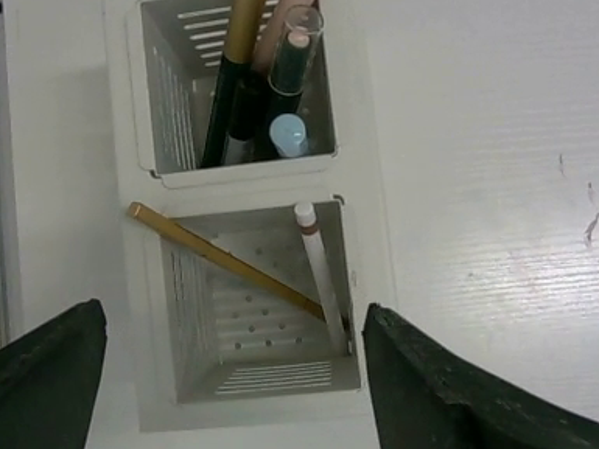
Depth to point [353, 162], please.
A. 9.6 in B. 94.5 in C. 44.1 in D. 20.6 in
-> A.
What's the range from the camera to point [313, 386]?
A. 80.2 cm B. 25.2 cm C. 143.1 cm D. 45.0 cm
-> B.
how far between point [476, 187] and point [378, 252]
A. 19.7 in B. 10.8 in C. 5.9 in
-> C.
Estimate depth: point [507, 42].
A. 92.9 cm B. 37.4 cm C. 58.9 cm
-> B.
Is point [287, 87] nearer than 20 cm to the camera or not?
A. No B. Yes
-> A.
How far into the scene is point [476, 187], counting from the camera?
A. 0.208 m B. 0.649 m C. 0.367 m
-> C.
